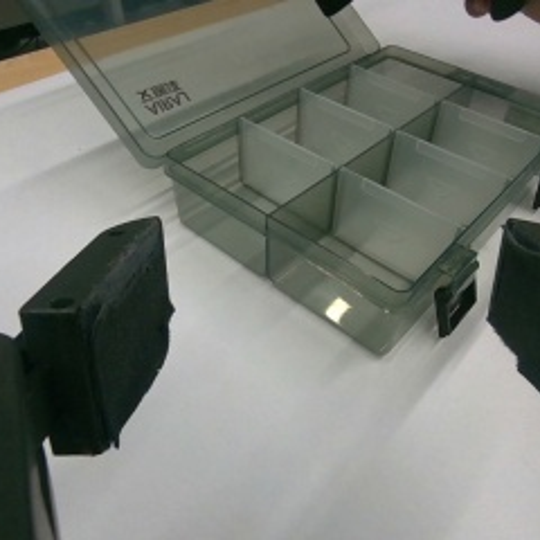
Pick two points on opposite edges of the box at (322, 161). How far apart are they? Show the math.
Real span ≈ 22.1 cm
Opposite edges: (46, 36), (483, 234)
Span in pixels = √((483 - 46)² + (234 - 36)²) = 480 px
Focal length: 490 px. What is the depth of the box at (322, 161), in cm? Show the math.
Depth = focal length · real span / span in pixels = 490 · 22.1 / 480 = 22.6 cm
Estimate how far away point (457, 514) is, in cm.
15.8
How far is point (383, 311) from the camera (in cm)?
18.3
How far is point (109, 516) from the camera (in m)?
0.152
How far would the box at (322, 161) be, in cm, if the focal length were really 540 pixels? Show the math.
Depth = focal length · real span / span in pixels = 540 · 22.1 / 480 = 24.9 cm
